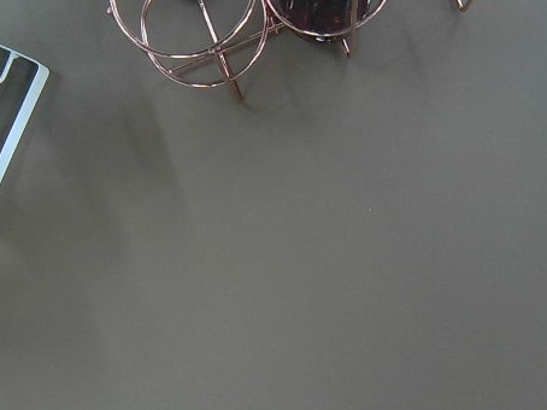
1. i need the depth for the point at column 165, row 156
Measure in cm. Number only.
43.4
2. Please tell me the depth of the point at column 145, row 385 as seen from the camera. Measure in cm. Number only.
42.2
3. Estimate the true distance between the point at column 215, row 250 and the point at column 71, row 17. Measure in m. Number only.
0.220
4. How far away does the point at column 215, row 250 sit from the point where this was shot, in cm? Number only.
42.4
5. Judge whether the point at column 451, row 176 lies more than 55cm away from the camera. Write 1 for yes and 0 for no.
0
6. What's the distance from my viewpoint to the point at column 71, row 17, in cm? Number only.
45.0
